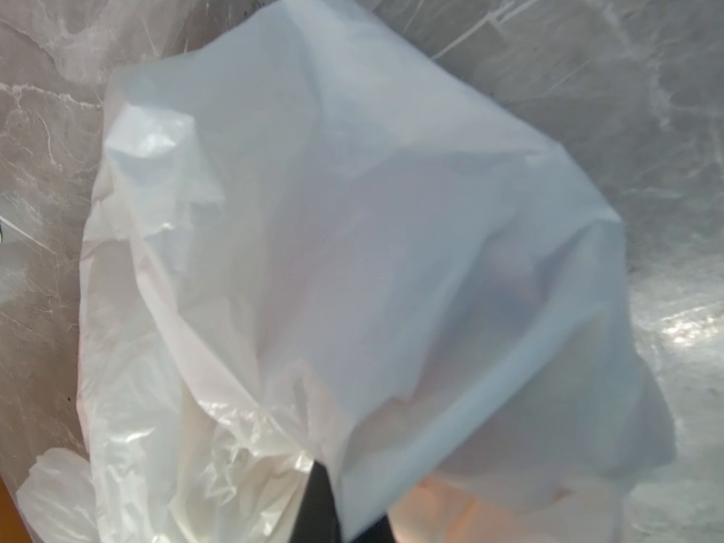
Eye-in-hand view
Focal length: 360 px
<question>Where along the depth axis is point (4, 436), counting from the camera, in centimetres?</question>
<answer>Approximately 52 centimetres</answer>
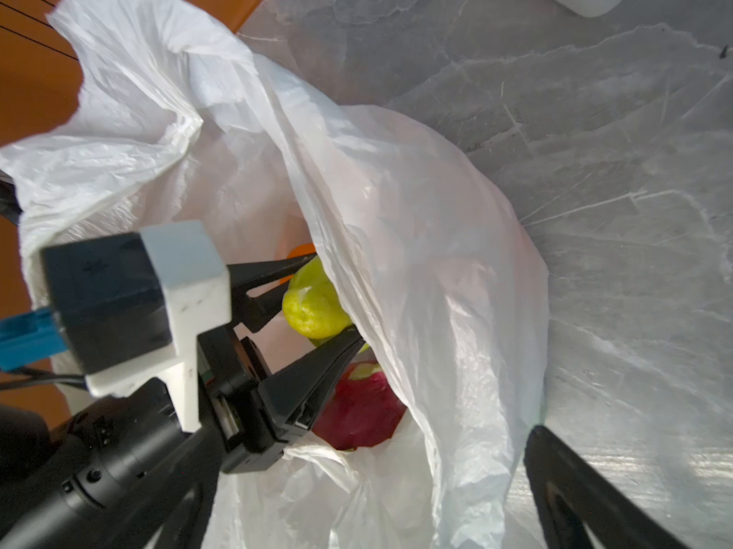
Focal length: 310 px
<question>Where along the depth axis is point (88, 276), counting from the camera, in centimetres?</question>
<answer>Approximately 9 centimetres</answer>
